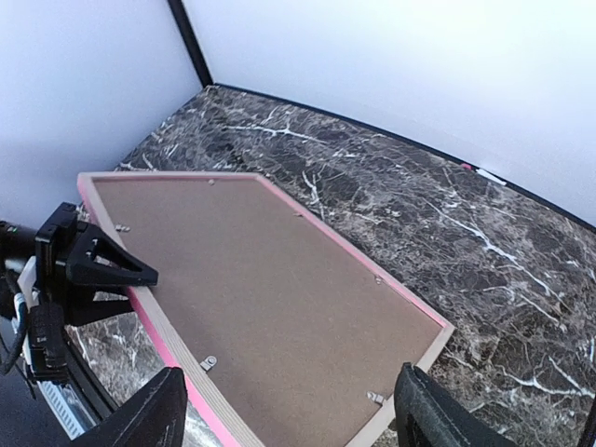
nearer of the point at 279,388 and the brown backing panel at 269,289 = The point at 279,388
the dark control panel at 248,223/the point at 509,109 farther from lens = Dark control panel not found
